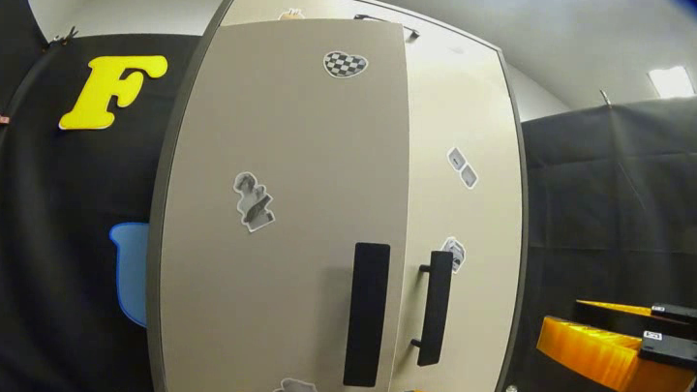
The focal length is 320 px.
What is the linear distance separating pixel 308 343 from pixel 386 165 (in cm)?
22.9

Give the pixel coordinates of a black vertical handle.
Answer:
[368,315]

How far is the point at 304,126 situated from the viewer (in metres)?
0.341

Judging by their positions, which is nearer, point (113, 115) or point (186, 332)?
point (186, 332)

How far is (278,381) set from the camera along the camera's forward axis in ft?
0.915

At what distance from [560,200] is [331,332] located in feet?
3.822

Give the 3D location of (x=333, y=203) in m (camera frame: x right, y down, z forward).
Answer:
(-0.015, 0.009, 0.319)

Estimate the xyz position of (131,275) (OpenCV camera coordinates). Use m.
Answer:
(-0.622, 0.229, 0.700)

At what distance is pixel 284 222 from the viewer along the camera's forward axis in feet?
1.043

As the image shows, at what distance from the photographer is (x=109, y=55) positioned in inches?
28.31

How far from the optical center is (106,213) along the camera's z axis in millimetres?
686

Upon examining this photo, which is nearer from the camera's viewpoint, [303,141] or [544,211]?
[303,141]

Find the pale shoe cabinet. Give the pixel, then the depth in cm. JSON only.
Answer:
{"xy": [289, 190], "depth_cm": 32.5}

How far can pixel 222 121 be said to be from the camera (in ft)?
1.145

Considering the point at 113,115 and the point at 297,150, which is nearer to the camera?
the point at 297,150

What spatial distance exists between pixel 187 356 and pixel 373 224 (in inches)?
11.17

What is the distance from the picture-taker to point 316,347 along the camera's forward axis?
28.7 centimetres

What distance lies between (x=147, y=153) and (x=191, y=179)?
61.8 centimetres

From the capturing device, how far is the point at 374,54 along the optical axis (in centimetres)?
35.9
